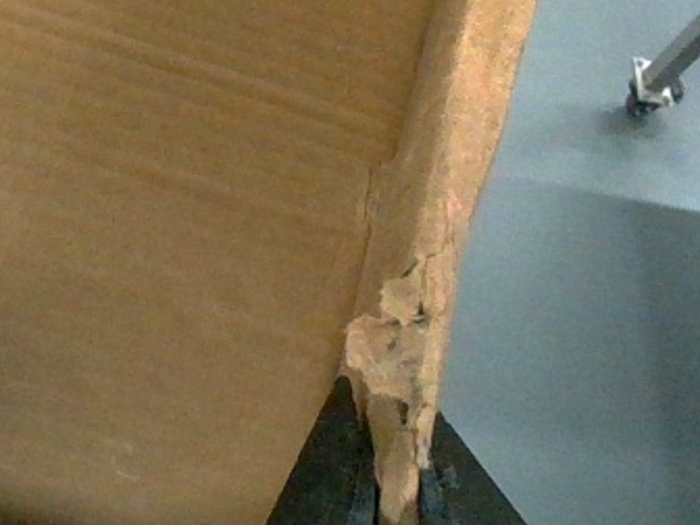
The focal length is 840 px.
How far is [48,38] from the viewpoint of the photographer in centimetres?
27.3

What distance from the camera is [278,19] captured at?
0.955 ft

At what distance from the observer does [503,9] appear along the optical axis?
114 millimetres

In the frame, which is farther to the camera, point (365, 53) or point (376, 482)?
point (365, 53)

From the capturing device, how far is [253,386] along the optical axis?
25.4cm

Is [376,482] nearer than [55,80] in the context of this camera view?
Yes

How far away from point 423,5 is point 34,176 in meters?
0.15

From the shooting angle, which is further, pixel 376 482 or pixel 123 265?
pixel 123 265

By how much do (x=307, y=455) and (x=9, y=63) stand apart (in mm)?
234

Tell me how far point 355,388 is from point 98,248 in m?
0.19

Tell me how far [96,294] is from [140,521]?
68 millimetres

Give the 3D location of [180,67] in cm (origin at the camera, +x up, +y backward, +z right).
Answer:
(6.7, -27.9, -5.8)

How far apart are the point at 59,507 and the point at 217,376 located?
0.188 ft

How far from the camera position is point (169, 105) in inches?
10.81

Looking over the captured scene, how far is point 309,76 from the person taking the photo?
0.29 metres

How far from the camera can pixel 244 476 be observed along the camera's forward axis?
0.809 ft

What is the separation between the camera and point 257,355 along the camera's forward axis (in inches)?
10.10

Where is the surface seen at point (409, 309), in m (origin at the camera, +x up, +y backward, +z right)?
(-0.005, -0.086, 0.006)

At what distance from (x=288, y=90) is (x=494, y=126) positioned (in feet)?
0.62

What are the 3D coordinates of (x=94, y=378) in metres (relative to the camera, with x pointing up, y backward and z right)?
(-0.034, -0.245, -0.076)

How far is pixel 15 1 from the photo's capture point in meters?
0.28
